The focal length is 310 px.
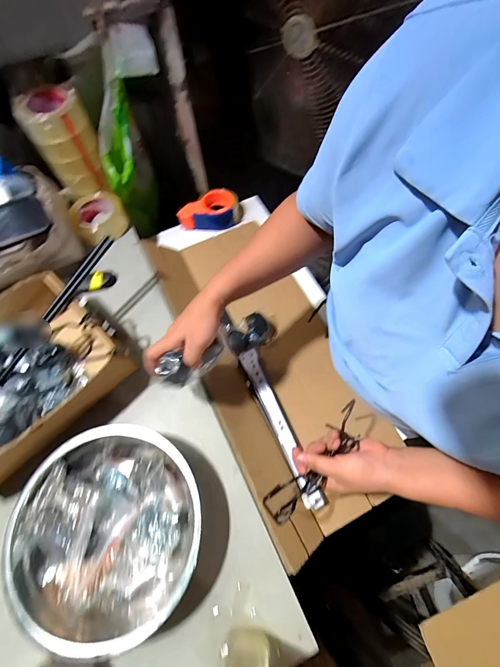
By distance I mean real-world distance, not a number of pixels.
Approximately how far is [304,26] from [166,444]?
0.815m

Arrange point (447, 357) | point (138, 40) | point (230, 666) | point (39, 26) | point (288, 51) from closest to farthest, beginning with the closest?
point (447, 357) → point (230, 666) → point (39, 26) → point (138, 40) → point (288, 51)

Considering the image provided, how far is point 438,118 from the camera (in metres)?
0.187

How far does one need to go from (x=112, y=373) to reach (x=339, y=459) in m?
0.368

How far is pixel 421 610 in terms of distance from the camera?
0.916m

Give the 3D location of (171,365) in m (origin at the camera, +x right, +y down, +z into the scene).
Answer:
(-0.109, 0.044, 0.430)

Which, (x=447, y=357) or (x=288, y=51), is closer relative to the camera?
(x=447, y=357)

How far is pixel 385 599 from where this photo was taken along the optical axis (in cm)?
90.8

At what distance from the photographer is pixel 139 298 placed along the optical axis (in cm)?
62.5

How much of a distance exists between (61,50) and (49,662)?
37.01 inches

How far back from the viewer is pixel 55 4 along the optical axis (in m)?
0.520

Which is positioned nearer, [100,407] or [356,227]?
[356,227]

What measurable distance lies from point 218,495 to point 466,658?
51.8 centimetres

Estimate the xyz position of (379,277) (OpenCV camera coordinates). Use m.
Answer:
(0.112, -0.048, 0.265)

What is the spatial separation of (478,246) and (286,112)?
745mm

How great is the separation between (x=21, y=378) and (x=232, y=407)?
35.1 centimetres

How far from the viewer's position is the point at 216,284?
41.1 centimetres

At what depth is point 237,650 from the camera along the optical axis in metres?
0.400

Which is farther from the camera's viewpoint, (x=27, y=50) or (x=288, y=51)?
(x=288, y=51)

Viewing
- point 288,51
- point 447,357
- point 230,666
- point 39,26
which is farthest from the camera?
point 288,51

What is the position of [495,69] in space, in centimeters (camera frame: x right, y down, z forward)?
(13.2, -14.2, 16.5)

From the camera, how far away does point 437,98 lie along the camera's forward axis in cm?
18.5

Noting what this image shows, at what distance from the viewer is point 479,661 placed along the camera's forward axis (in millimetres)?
525
